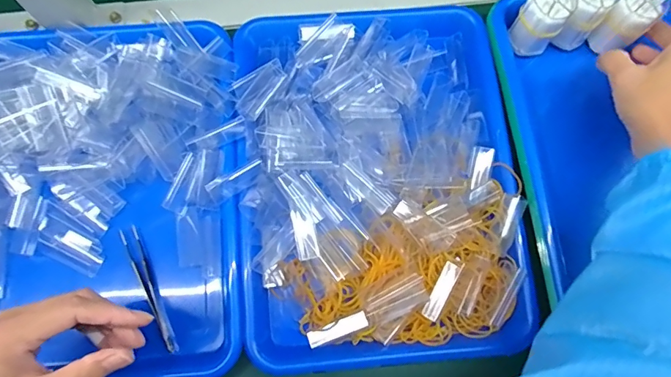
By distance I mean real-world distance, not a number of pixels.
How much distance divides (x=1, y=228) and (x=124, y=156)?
126 millimetres

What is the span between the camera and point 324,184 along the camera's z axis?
39.7 cm

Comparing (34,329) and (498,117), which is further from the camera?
(498,117)

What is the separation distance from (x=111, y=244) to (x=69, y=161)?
82mm

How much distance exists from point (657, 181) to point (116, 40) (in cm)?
46.8

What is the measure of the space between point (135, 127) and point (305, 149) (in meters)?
0.151

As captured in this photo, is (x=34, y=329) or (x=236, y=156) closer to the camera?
(x=34, y=329)

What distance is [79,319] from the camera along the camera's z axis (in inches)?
10.95

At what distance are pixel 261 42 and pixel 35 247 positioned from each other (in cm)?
28.2

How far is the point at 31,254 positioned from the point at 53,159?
87mm

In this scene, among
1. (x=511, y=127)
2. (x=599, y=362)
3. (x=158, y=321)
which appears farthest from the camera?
(x=511, y=127)

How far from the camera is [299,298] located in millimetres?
385

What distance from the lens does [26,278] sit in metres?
0.383

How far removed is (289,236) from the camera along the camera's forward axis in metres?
0.389

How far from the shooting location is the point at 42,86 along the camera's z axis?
14.86 inches

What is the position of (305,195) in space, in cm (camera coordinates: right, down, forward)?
(-2.7, 0.6, 39.4)

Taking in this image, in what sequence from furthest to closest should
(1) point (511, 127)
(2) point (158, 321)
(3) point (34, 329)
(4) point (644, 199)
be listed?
(1) point (511, 127), (2) point (158, 321), (4) point (644, 199), (3) point (34, 329)

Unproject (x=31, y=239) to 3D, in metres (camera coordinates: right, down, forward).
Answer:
(-0.272, 0.046, 0.386)

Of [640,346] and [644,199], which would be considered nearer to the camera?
[640,346]

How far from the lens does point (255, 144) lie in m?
0.392

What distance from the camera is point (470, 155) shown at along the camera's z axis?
15.96 inches

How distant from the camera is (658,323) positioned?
0.250m

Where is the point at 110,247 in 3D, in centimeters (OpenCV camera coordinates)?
(-20.5, 5.3, 39.3)
